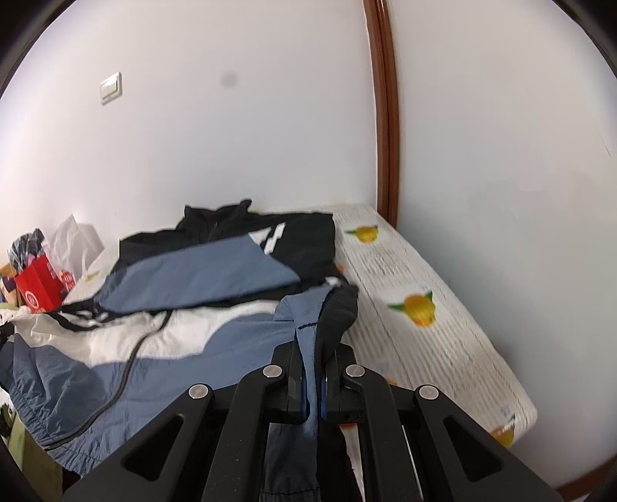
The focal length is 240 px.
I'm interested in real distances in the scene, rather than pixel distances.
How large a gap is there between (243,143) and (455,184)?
0.56m

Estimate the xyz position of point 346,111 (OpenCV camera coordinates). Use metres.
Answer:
(0.094, -0.424, 0.587)

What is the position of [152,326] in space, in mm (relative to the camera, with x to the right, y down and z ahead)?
(-262, 108, 315)

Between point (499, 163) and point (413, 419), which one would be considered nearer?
point (413, 419)

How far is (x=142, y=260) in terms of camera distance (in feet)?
1.57

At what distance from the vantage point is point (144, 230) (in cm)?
67.8

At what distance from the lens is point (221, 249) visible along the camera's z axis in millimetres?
493

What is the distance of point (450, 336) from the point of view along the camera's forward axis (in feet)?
0.93

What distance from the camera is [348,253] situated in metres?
0.48

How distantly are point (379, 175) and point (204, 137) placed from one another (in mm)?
539

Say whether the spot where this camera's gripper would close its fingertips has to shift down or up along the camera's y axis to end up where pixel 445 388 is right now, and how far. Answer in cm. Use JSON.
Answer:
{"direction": "down", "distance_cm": 11.4}

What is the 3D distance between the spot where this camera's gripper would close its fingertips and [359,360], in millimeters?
175

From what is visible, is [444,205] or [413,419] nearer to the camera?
[413,419]

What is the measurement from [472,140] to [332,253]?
0.36 m

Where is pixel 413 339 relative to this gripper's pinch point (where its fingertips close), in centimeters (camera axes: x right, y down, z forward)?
(13.2, 7.0, 15.9)

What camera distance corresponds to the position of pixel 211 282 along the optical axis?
1.285 feet

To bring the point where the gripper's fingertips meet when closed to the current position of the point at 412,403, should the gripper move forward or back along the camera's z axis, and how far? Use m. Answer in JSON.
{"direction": "back", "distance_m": 0.064}

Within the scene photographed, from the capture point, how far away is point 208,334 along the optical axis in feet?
0.99

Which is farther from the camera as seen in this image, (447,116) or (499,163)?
(447,116)

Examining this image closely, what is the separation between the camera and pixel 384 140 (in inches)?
24.65

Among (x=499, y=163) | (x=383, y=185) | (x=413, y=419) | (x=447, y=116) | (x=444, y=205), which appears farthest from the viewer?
(x=383, y=185)

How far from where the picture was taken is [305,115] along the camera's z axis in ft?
1.92

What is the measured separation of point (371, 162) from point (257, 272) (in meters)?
0.51

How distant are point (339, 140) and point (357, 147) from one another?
6.0cm

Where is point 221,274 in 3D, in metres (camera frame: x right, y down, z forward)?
(-0.166, 0.027, 0.410)

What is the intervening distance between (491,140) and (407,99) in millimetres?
321

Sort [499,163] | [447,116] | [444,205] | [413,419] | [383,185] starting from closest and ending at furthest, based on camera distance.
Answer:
1. [413,419]
2. [499,163]
3. [447,116]
4. [444,205]
5. [383,185]
